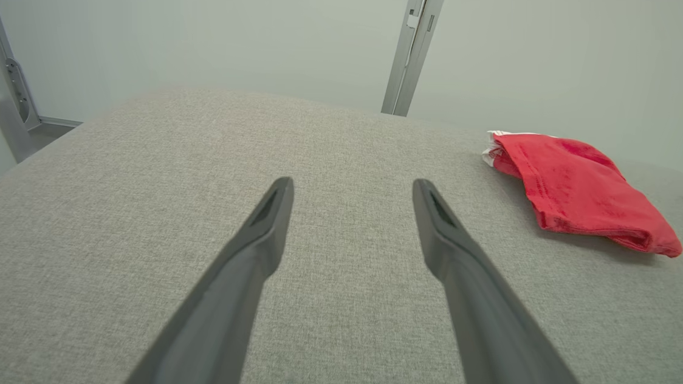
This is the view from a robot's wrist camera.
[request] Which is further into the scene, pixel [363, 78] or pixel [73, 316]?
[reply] pixel [363, 78]
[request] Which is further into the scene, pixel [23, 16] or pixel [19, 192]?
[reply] pixel [23, 16]
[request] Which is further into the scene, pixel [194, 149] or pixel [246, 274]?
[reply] pixel [194, 149]
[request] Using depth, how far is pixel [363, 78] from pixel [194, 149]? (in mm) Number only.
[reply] 540
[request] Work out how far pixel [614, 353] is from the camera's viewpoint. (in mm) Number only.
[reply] 205
